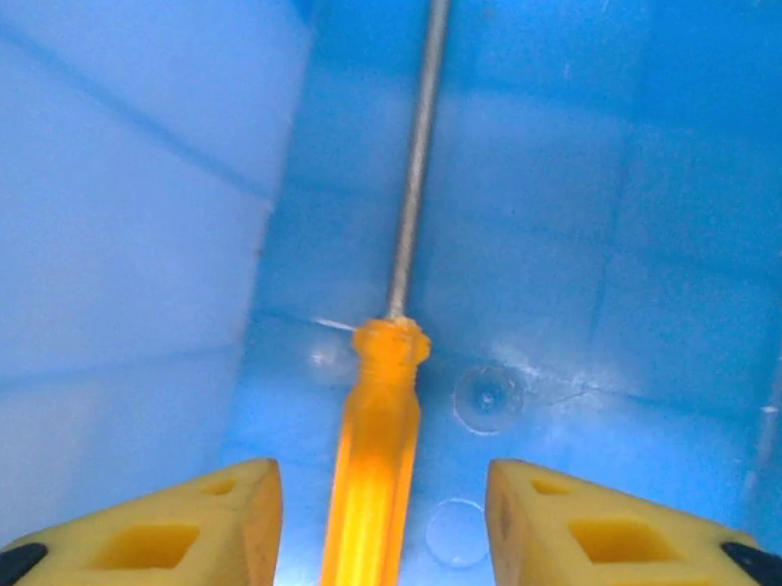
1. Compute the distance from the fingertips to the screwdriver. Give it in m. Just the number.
0.026
